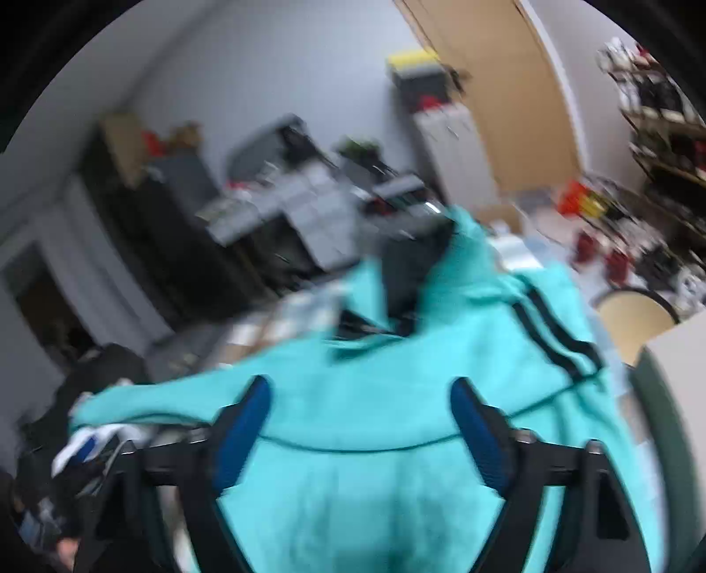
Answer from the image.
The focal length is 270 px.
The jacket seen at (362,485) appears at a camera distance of 237 millimeters.
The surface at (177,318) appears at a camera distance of 2557 millimeters.
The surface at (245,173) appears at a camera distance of 1844 millimeters.
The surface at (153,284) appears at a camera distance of 2323 millimeters.
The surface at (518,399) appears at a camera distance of 223 millimeters.
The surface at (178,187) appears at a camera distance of 1579 millimeters.
